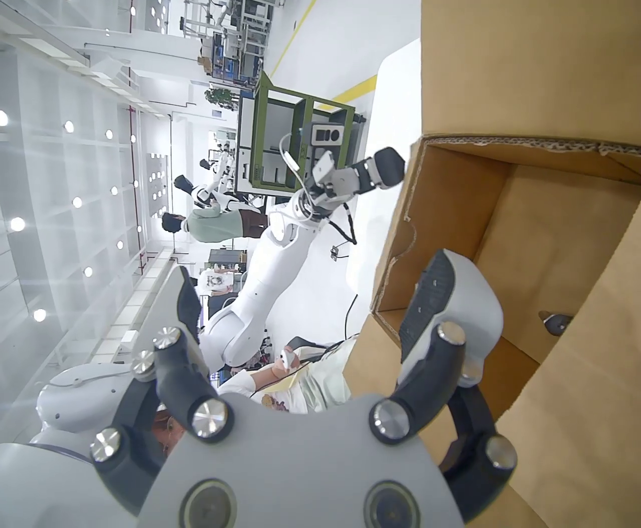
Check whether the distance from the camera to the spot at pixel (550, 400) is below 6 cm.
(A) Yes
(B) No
(B) No

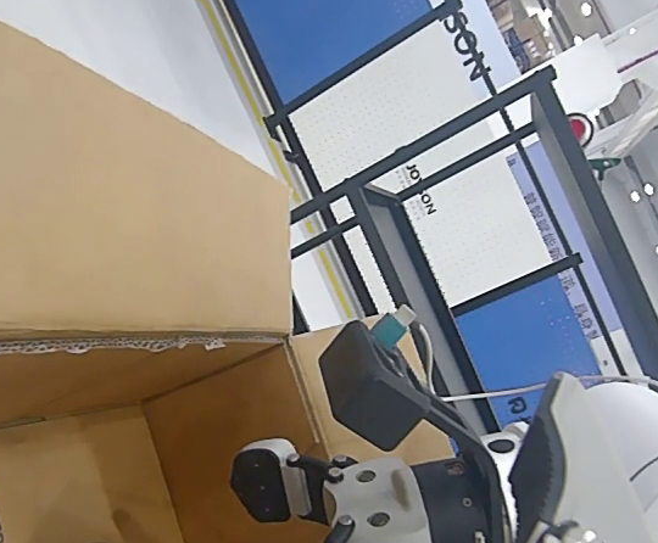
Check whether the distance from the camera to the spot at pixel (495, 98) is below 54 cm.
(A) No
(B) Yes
(A) No

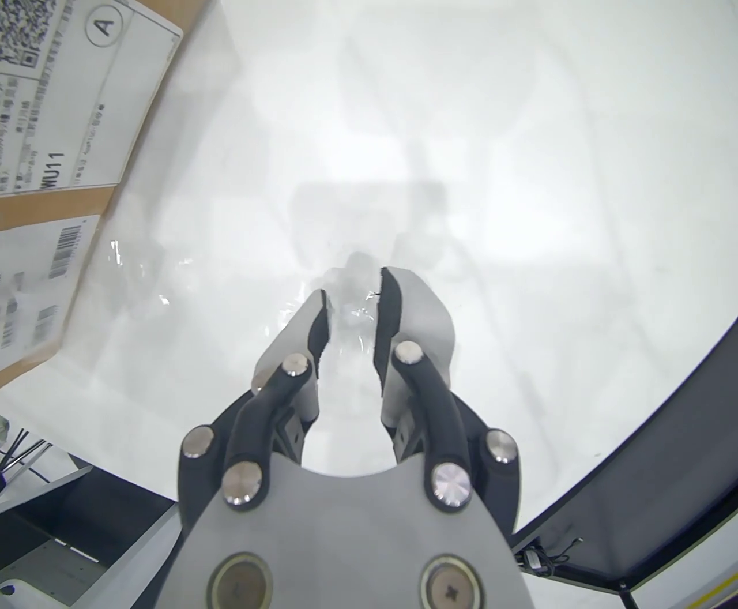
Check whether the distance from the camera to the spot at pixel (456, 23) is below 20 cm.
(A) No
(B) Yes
(B) Yes

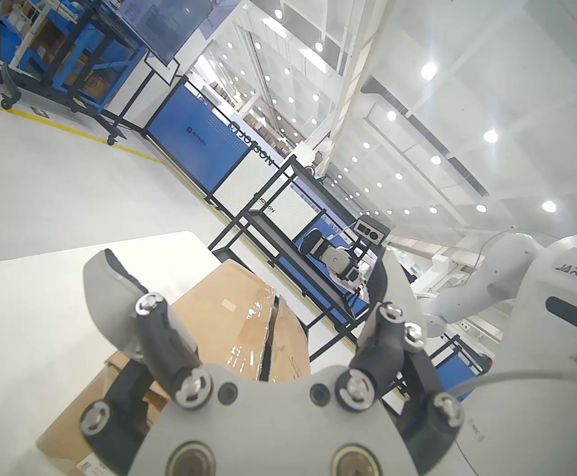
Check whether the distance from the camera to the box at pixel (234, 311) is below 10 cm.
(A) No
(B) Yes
(A) No

